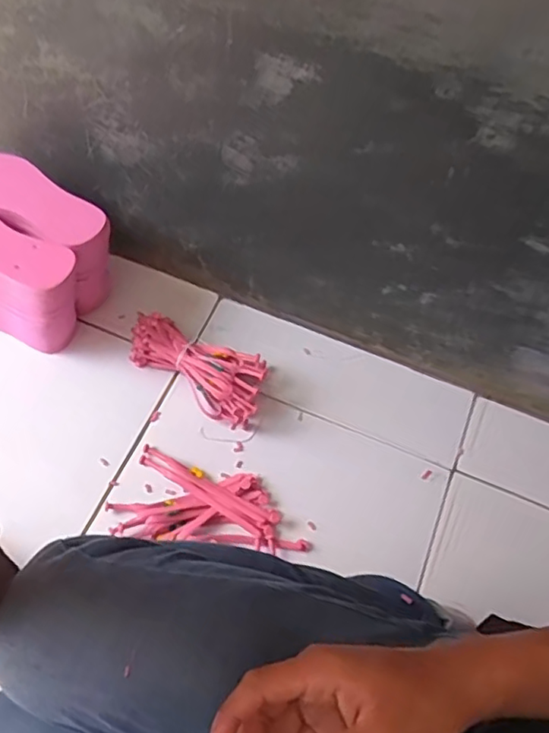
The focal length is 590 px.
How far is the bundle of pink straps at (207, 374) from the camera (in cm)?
84.4
